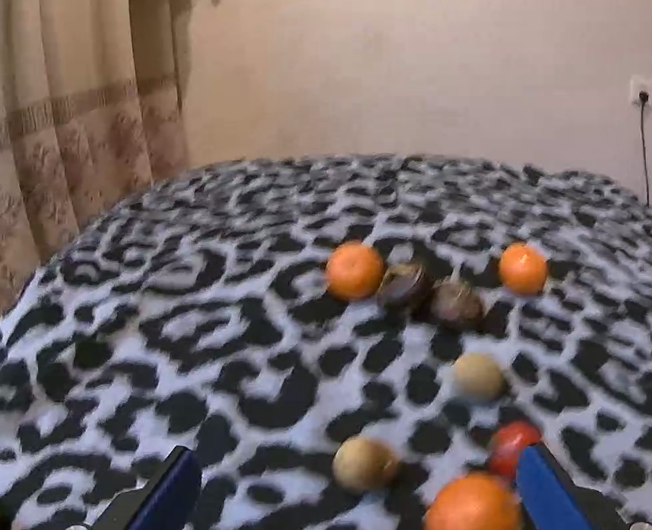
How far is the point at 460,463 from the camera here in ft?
0.56

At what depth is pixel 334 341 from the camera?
25.2 centimetres

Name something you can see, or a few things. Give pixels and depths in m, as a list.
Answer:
- oranges (473, 520): 0.119 m

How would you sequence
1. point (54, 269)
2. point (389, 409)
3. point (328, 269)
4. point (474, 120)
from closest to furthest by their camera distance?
point (389, 409), point (328, 269), point (54, 269), point (474, 120)

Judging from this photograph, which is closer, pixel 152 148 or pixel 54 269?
pixel 54 269

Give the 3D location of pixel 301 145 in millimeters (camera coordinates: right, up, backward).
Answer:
(-79, 377, -1251)

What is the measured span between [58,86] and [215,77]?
0.67m

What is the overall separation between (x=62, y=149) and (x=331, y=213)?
557 millimetres

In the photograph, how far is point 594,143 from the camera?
110.9cm

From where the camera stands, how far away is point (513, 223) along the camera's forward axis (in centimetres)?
38.5

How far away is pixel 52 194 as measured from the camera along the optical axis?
58.2 centimetres

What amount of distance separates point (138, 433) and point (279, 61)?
3.879 feet

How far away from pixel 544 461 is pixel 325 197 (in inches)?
15.13

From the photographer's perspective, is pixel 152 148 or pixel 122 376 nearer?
pixel 122 376

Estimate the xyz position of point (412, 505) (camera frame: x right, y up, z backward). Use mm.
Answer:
(37, -104, -155)

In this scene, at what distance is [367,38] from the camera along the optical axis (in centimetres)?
108.0

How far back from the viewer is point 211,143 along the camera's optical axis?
4.179 ft

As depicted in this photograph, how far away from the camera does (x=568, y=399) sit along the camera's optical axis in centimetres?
19.8
